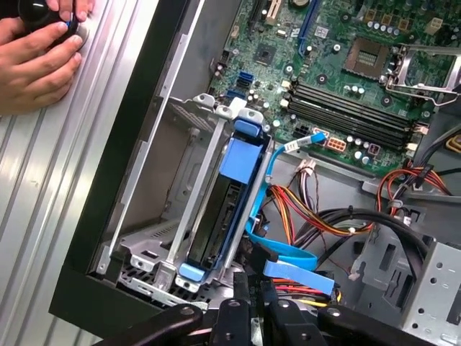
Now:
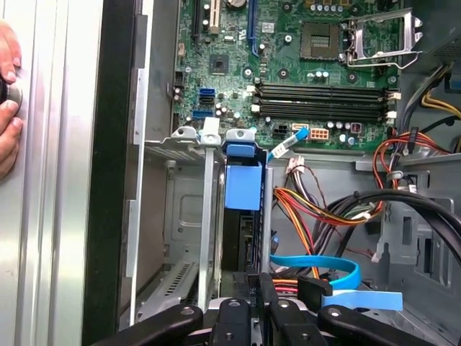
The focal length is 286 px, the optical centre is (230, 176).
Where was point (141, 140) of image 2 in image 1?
[166, 94]
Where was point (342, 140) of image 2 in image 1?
[357, 157]
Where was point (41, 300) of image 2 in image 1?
[53, 215]
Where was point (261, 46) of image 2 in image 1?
[309, 48]
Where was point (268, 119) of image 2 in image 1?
[293, 116]
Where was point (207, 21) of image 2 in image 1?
[266, 12]
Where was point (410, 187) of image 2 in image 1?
[405, 218]
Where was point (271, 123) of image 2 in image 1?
[295, 121]
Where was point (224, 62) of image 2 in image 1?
[270, 53]
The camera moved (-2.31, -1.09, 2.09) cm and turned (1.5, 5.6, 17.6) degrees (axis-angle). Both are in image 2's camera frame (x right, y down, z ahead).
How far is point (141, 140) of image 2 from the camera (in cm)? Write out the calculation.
Same point in image 1: (166, 94)
Lens distortion: small
Without the rotation = (166, 94) rotated by (-1.5, -5.6, -17.6) degrees = (115, 128)
Disparity in x = 115 - 141 = -26 px
Pixels from centre = 115 - 230 = -115 px
Depth = (focal length × move right - pixels from centre × move ahead) / disparity = (286 × (-2.31) - (-115) × 2.09) / (-26) = (-660.66 - (-240.35)) / (-26) = -420.31 / (-26) = 16.2 cm
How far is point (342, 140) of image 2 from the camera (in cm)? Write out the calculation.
Same point in image 1: (357, 157)
Lens distortion: small
Without the rotation = (357, 157) rotated by (-1.5, -5.6, -17.6) degrees = (315, 133)
Disparity in x = 315 - 342 = -27 px
Pixels from centre = 315 - 230 = 85 px
Depth = (focal length × move right - pixels from centre × move ahead) / disparity = (286 × (-2.31) - 85 × 2.09) / (-27) = (-660.66 - 177.65) / (-27) = -838.31 / (-27) = 31.0 cm
